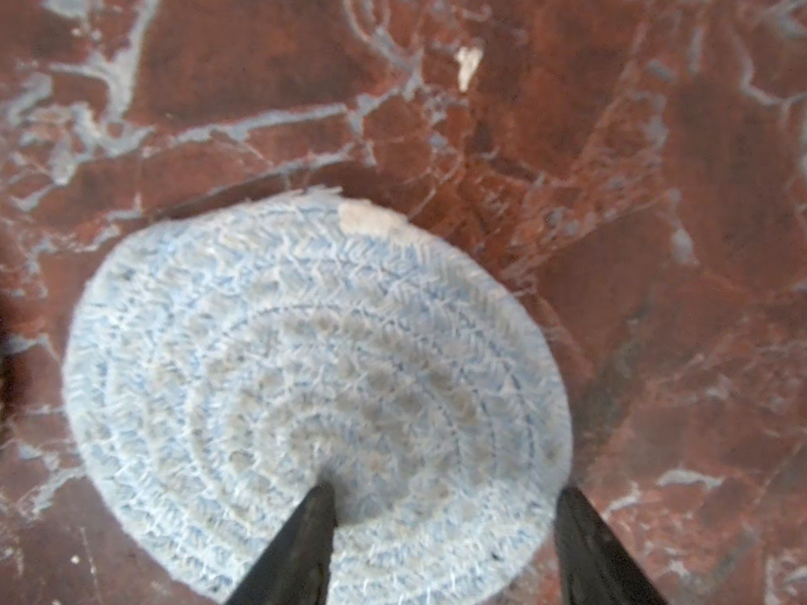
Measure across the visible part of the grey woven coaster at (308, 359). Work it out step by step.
Physical span ~ 10.4 cm
Edges: (87, 474), (554, 360)
Apparent span = sqrt((554 - 87)**2 + (474 - 360)**2) = 481 px
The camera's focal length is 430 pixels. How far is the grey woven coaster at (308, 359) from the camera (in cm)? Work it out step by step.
Depth = focal length * physical span / apparent span = 430 * 10.4 / 481 = 9.3 cm
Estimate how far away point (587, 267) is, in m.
0.085
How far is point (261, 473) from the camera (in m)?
0.093
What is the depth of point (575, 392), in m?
0.093
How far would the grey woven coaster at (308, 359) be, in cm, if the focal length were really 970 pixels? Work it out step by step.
Depth = focal length * physical span / apparent span = 970 * 10.4 / 481 = 21.0 cm
